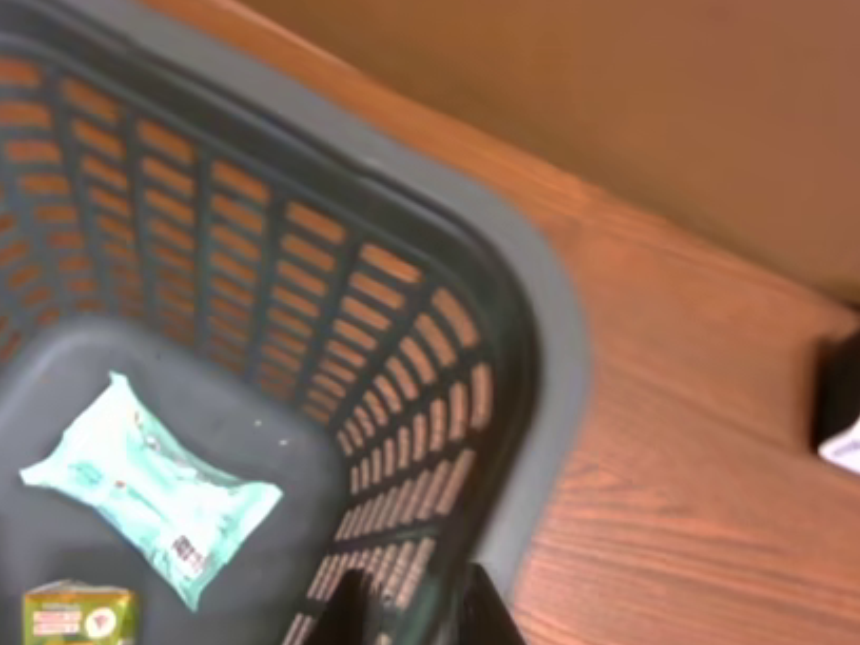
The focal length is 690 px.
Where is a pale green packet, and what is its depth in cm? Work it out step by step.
Pixel: (182, 509)
Opposite edges: (70, 423), (236, 550)
Apparent span = √((236 − 70)² + (550 − 423)²) = 209 px
Physical span ≈ 12.5 cm
Depth = focal length × physical span ÷ apparent span = 690 × 12.5 ÷ 209 = 41.3 cm
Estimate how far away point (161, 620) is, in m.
0.401
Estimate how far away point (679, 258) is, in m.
0.624
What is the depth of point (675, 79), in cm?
53.1
